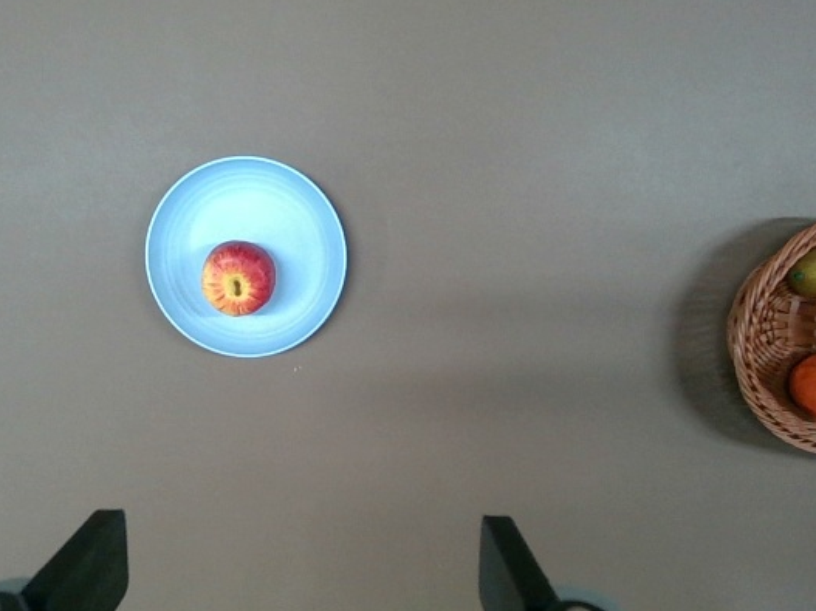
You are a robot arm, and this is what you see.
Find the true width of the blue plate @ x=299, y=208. Somewhere near 20.0 cm.
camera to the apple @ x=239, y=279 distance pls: It's roughly 55.8 cm from the lens.
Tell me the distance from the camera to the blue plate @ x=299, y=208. The camera is 60.0 cm from the blue plate @ x=299, y=208.
